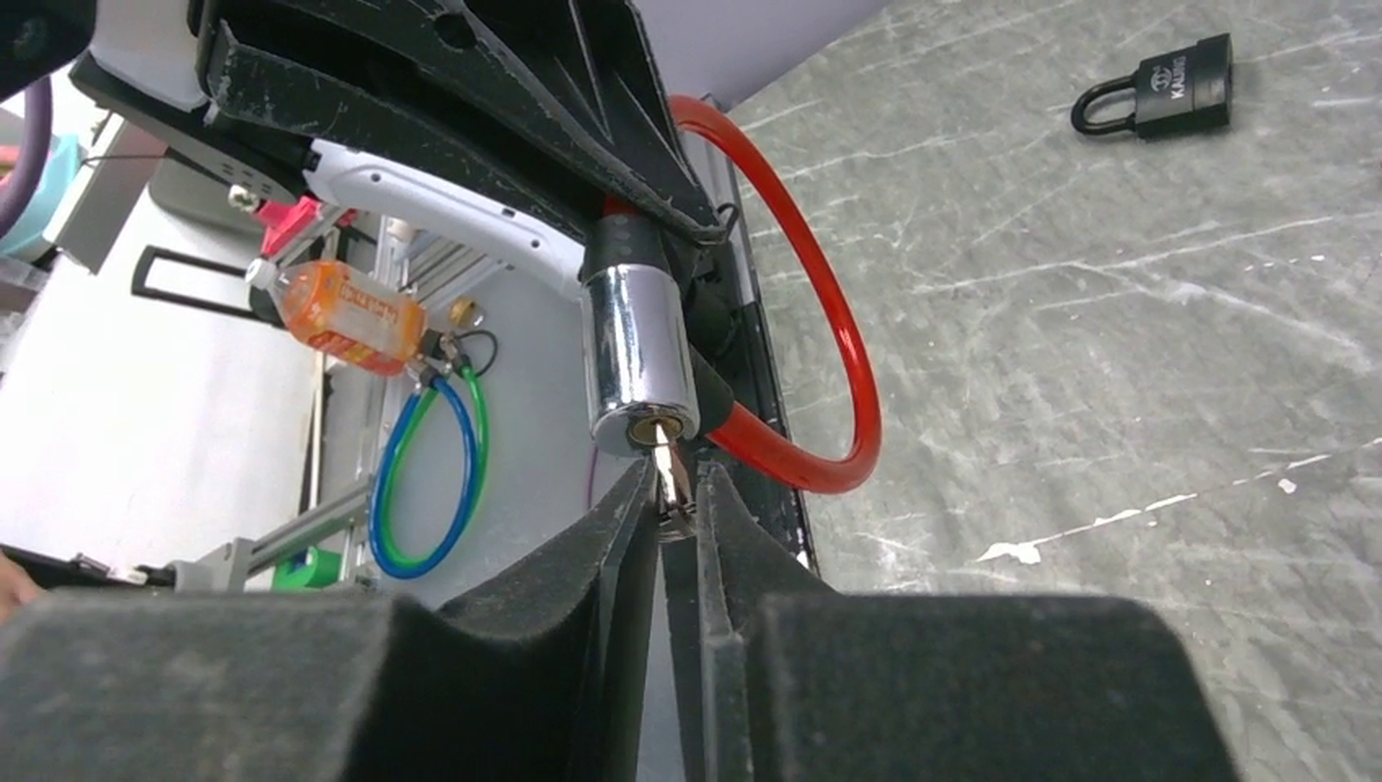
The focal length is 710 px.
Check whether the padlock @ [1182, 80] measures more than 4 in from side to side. No.
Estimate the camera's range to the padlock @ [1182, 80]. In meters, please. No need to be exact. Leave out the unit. 0.43
